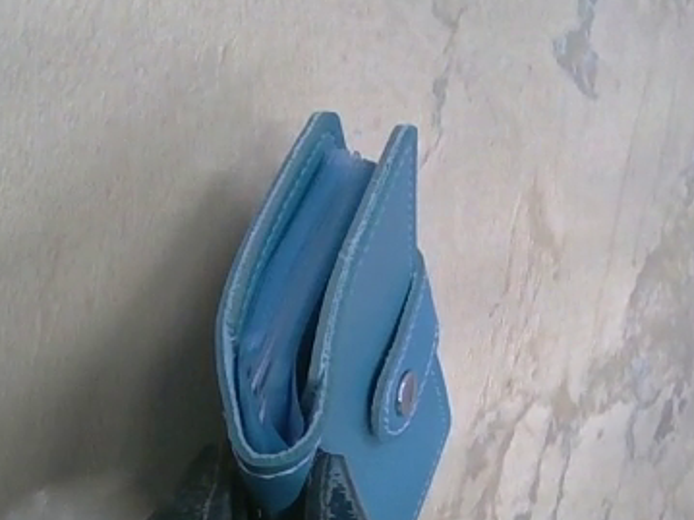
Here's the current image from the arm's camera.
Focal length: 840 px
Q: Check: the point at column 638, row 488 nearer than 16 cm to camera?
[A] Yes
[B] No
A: [B] No
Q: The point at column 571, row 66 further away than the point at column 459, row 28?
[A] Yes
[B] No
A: [A] Yes
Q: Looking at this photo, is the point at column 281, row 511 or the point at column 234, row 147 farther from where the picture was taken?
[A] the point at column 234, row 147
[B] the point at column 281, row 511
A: [A] the point at column 234, row 147
